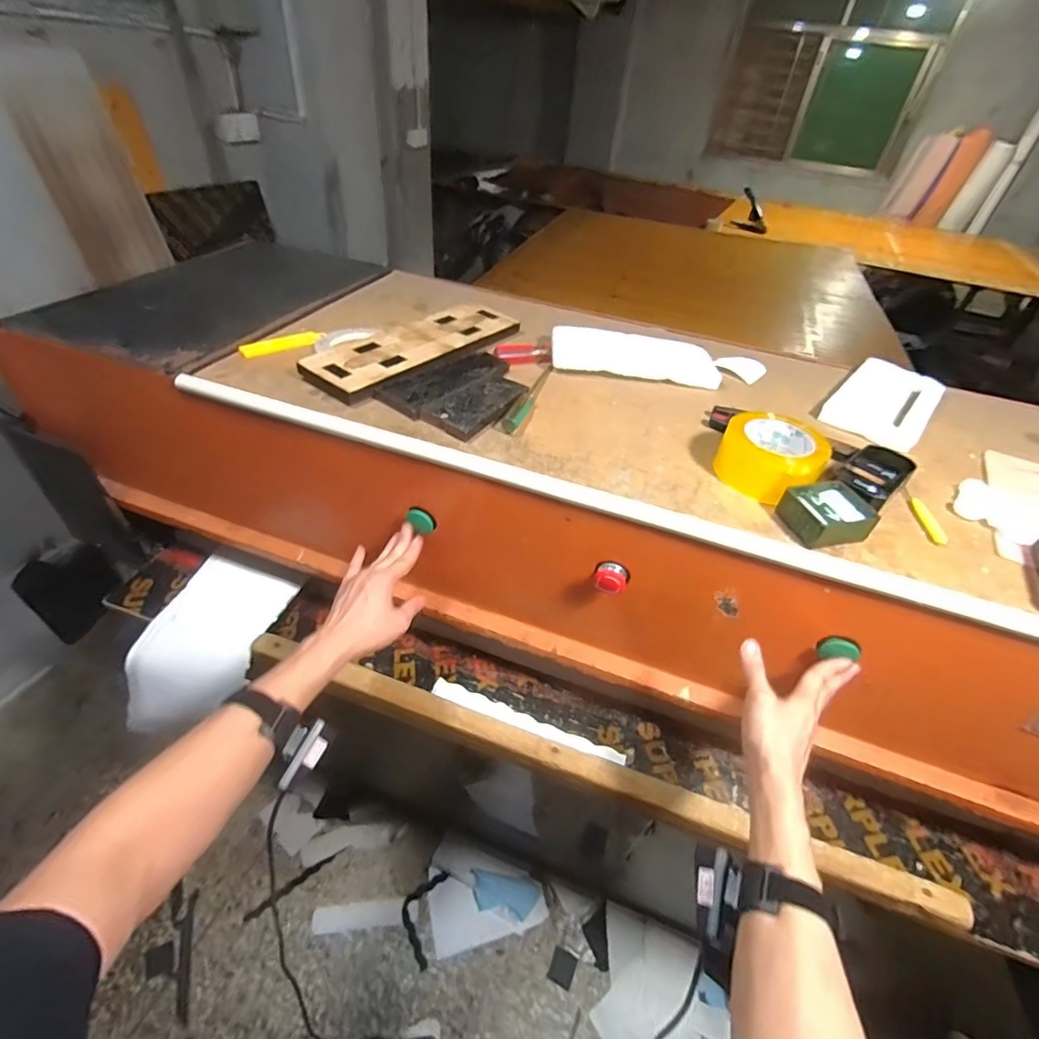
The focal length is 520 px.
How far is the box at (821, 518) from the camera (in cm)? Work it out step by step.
Edge pixels: (776, 515), (879, 515)
True size parallel to the image plane ≈ 11.2 cm
Size in the image = 879 - 776 = 103 px
Distance = focal length · true size / size in the image = 520 · 11.2 / 103 = 56.5 cm
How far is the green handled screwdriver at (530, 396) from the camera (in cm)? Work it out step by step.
Edge pixels: (549, 366), (509, 435)
True size parallel to the image plane ≈ 11.1 cm
Size in the image = √((549 - 509)² + (435 - 366)²) = 80 px
Distance = focal length · true size / size in the image = 520 · 11.1 / 80 = 72.2 cm
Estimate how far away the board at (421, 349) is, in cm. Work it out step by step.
Edge pixels: (311, 383), (511, 317)
True size parallel to the image plane ≈ 32.1 cm
Size in the image = √((511 - 311)² + (383 - 317)²) = 211 px
Distance = focal length · true size / size in the image = 520 · 32.1 / 211 = 79.1 cm
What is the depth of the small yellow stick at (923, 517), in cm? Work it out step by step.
Edge pixels: (906, 488), (942, 546)
True size parallel to the image plane ≈ 7.9 cm
Size in the image = √((942 - 906)² + (546 - 488)²) = 68 px
Distance = focal length · true size / size in the image = 520 · 7.9 / 68 = 60.4 cm
